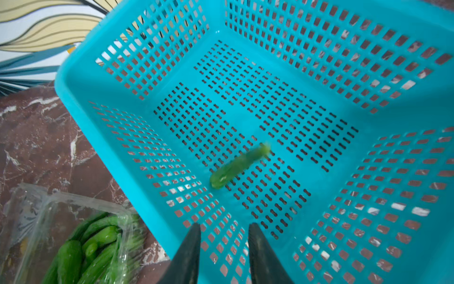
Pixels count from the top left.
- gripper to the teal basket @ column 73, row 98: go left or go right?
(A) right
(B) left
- (B)
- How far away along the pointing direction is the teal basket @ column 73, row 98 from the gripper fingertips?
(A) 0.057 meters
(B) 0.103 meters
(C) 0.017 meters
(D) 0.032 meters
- (B)
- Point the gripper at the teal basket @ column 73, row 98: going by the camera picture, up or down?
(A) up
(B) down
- (A)
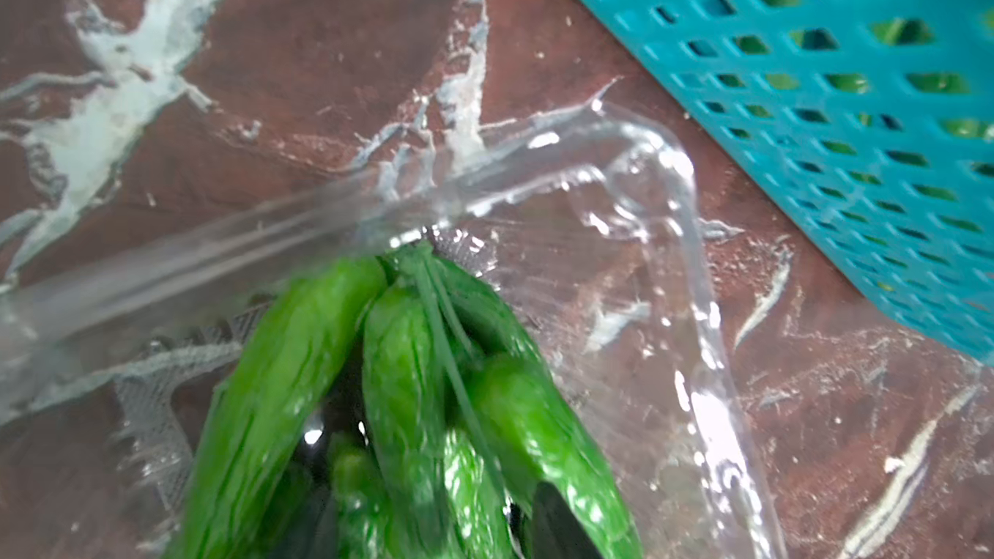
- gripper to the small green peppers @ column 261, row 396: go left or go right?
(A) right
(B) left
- (B)
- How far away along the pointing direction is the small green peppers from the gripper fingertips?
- 0.011 meters.
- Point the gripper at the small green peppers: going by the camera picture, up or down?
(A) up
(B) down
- (A)
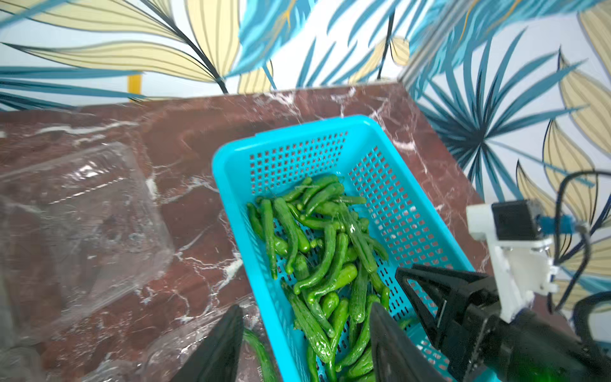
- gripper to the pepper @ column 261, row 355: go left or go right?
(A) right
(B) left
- (B)
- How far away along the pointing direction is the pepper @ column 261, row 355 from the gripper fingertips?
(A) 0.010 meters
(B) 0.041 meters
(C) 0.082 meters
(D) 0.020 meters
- (C)
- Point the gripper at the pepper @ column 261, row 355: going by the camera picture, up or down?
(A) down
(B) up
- (A)
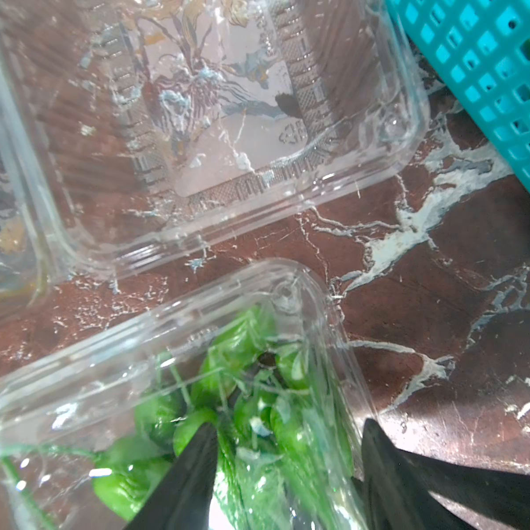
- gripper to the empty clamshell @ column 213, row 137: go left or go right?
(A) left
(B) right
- (A)
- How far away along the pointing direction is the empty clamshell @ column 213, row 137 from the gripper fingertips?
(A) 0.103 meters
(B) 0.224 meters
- (A)
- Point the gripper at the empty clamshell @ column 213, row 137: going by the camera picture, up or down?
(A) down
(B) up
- (B)
